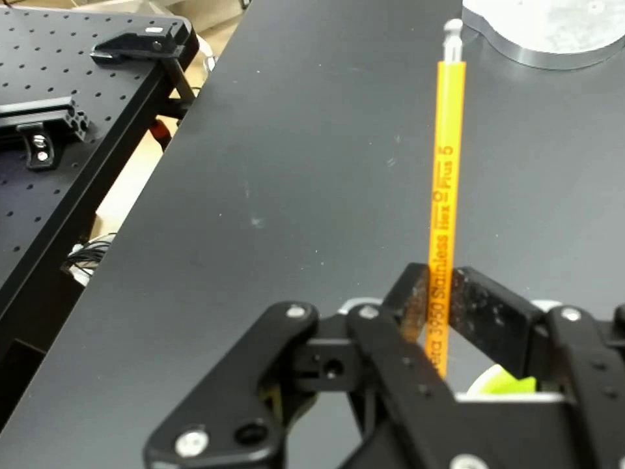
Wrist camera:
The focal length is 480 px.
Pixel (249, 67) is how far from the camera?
52.1 cm.
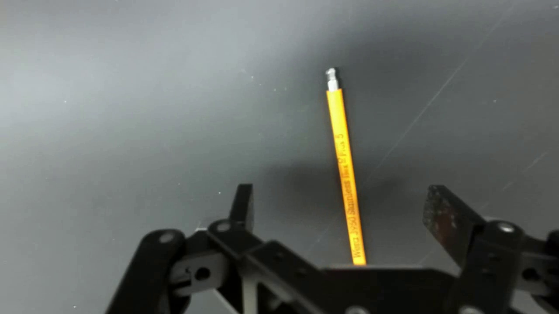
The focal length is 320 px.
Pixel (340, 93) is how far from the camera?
17.3 cm.
